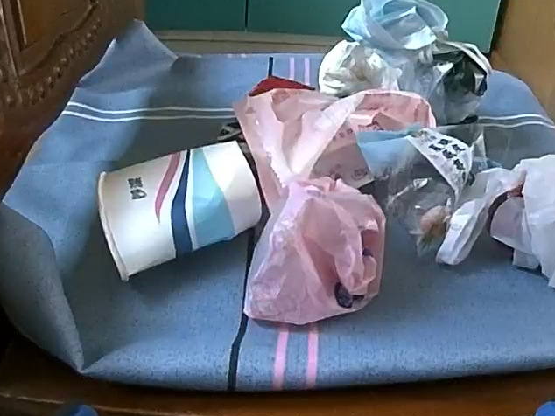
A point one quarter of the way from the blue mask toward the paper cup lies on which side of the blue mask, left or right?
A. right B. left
B. left
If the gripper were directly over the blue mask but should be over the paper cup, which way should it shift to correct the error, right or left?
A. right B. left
B. left
